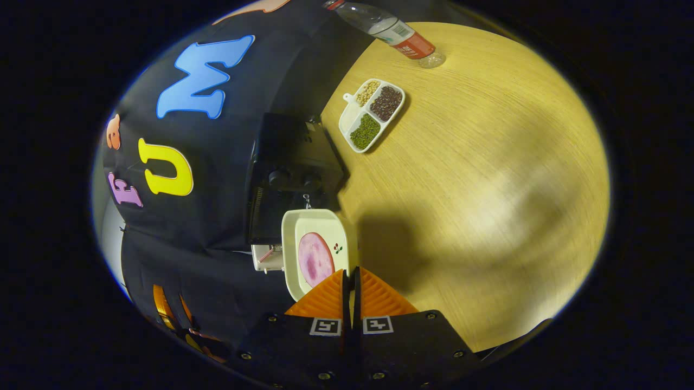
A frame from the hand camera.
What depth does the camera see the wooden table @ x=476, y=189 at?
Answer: Looks like 15.2 cm.
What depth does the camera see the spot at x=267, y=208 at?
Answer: Looks like 33.2 cm.
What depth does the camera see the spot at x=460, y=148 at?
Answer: Looks like 16.7 cm.
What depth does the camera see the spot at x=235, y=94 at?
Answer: Looks like 32.5 cm.
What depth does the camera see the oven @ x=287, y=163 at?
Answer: Looks like 27.2 cm.
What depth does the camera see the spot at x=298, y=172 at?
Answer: Looks like 29.6 cm.
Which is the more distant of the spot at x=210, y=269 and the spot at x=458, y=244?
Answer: The spot at x=210, y=269 is further.
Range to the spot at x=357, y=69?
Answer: It's 34.7 cm away.
